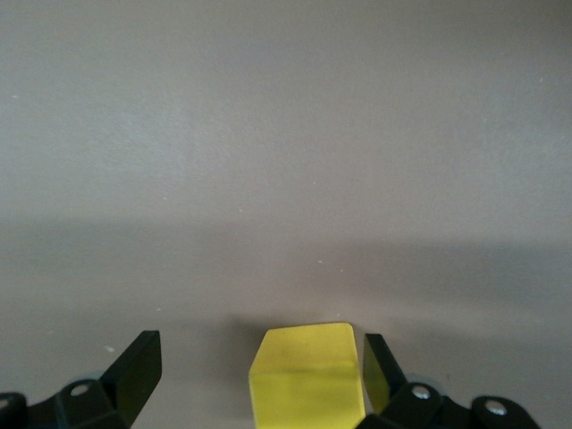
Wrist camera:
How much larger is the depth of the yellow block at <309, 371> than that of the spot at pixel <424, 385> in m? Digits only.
0.041
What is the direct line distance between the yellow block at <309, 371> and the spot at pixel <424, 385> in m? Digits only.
0.054
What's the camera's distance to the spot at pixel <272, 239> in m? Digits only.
0.195
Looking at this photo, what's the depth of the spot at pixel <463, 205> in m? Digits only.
0.182
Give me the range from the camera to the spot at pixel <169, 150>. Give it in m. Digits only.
0.198
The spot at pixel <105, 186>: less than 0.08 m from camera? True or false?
false
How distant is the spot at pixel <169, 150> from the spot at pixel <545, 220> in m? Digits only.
0.207
